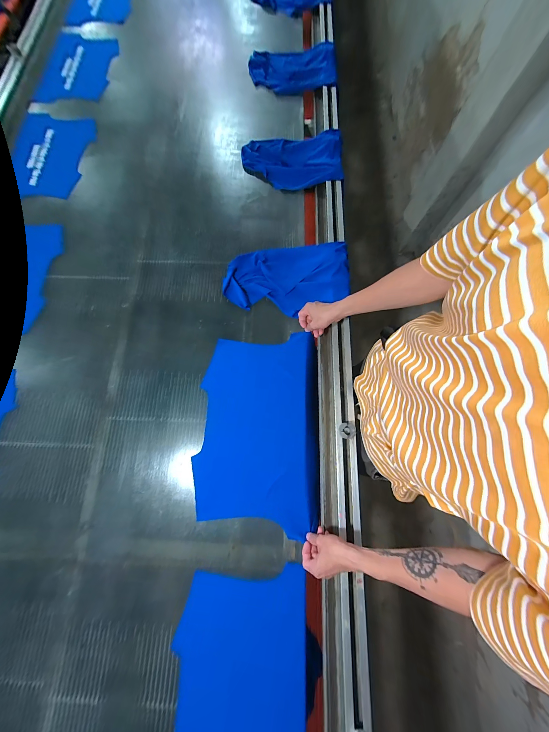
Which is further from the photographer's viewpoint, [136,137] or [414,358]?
[136,137]

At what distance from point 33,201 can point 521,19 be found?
70.20 inches

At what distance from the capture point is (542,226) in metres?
0.201

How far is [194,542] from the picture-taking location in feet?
2.002

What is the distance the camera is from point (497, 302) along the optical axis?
22.9cm

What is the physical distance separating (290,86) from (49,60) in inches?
39.53

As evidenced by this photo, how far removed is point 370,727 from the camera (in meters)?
0.487

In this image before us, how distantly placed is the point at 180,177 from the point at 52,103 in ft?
2.051

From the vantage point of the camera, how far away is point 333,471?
0.627 m

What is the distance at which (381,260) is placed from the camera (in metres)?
1.714

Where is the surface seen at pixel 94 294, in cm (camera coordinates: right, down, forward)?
(-56.3, -22.3, 76.8)

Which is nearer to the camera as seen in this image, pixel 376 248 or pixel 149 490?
pixel 149 490

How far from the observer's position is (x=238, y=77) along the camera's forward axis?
98.1 centimetres

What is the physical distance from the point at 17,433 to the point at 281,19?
1800mm

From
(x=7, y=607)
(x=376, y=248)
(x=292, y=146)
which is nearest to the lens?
(x=7, y=607)

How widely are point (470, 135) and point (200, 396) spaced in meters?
1.561

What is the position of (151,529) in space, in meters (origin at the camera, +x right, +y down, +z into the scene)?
(-0.301, 0.402, 0.604)

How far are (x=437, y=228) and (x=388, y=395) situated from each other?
1.586m

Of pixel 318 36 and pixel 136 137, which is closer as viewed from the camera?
pixel 136 137

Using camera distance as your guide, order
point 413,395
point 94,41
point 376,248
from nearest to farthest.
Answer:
point 413,395
point 94,41
point 376,248

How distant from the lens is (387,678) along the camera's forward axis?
1408 millimetres

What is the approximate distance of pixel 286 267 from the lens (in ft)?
2.484

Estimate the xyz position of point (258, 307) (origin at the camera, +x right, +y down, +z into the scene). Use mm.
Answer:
(-50, -177, 744)
